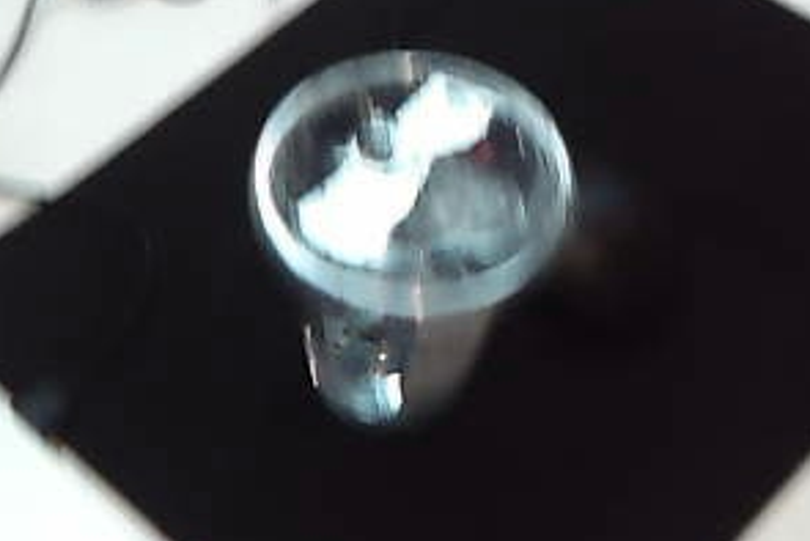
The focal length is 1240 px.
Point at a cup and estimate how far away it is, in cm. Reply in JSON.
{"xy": [413, 215], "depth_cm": 36.1}
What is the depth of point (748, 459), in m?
0.439
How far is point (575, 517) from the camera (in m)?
0.430
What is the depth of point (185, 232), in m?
0.492
